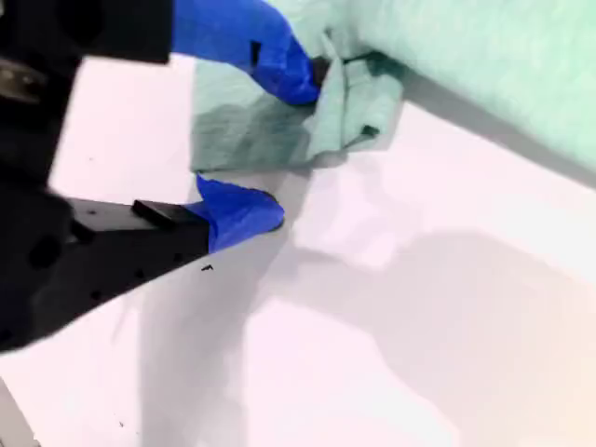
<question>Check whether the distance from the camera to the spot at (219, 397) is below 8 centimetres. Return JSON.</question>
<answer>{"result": false}</answer>
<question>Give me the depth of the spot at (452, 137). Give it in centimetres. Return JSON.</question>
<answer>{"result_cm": 10.6}</answer>
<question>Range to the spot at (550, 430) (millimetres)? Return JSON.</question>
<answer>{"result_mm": 85}</answer>
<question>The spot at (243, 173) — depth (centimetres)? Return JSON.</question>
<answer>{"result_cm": 15.3}</answer>
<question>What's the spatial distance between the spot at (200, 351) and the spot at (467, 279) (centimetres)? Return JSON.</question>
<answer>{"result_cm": 10.4}</answer>
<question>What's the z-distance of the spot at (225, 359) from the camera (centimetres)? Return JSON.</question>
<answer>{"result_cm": 14.4}</answer>
